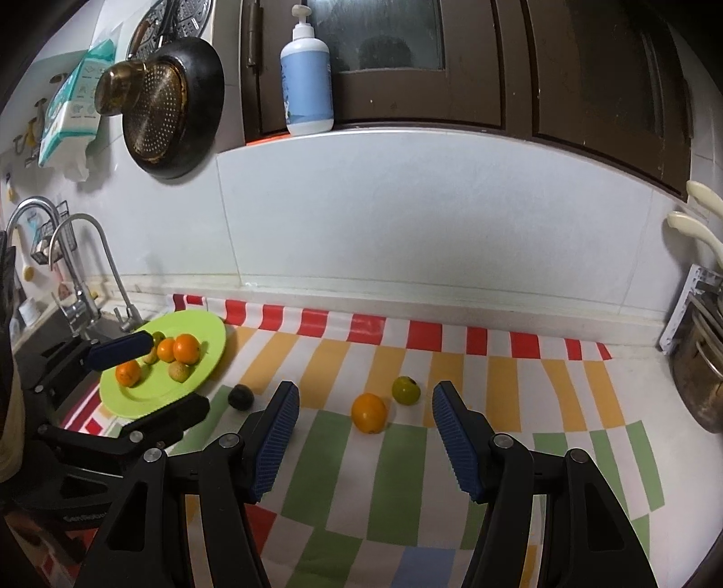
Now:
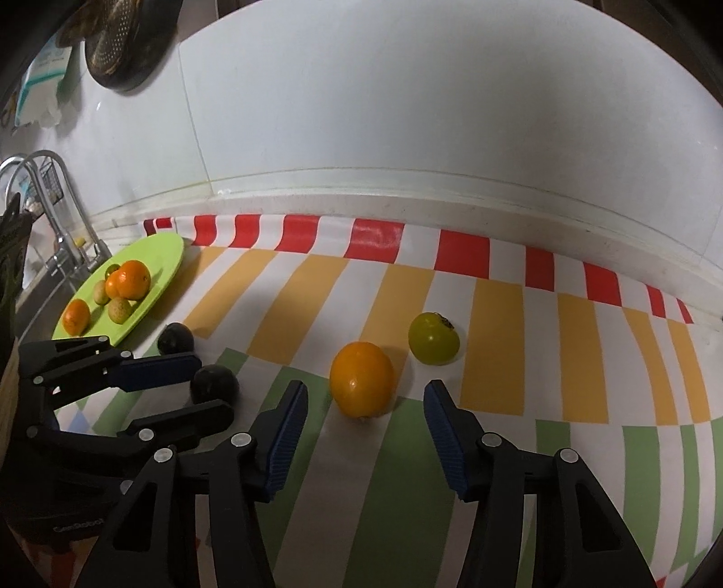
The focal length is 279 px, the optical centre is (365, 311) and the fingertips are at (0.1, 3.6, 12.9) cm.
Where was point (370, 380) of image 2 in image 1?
[374, 412]
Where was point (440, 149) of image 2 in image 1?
[409, 267]
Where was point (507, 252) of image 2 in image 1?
[454, 332]
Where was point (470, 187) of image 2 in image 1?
[428, 291]
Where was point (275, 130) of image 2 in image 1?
[296, 246]
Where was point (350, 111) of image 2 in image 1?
[350, 240]
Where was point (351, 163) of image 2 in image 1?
[350, 275]
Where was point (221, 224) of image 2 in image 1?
[250, 310]
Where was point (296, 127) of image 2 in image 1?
[312, 247]
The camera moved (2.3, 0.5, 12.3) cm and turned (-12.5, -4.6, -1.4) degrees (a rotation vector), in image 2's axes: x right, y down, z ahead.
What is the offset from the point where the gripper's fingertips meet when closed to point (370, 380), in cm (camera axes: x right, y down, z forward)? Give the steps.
In image 1: (374, 412)
Lens distortion: too large to triangulate
Depth ≈ 12.1 cm
Right of the camera = (x - centre x) * depth / focal length = (370 - 365) * 12.1 / 279 = 0.2 cm
Down from the camera = (y - centre y) * depth / focal length = (380 - 311) * 12.1 / 279 = 3.0 cm
From the fingertips = (right, down, depth) - fingertips = (0.2, 3.0, 12.1) - (0.1, 3.6, 12.9) = (0.1, -0.6, -0.8) cm
Between the fingers? yes
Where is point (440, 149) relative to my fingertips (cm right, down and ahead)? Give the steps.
In image 1: (409, 267)
Lens distortion: too large to triangulate
Depth ≈ 18.9 cm
Right of the camera ≈ 5.9 cm
Down from the camera ≈ -12.8 cm
From the fingertips = (right, down, depth) - fingertips = (5.9, -12.8, 18.9) - (0.1, 3.6, 12.9) = (5.8, -16.4, 6.0) cm
Between the fingers? no
